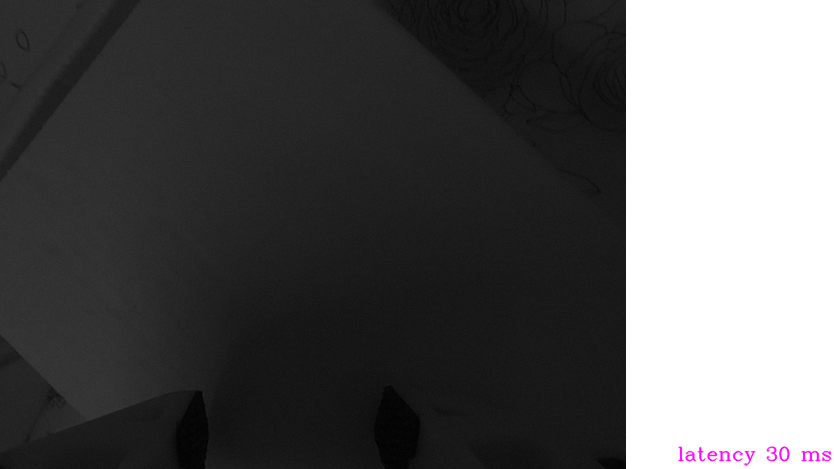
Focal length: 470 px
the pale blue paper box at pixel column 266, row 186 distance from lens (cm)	8.8
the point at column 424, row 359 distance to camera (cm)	8.9
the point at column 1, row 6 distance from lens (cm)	13.3
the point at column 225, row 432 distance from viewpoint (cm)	9.5
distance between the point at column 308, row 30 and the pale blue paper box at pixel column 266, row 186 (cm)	2.9
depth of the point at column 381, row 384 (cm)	9.1
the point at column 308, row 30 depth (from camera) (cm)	8.5
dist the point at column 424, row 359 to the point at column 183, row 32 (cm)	7.7
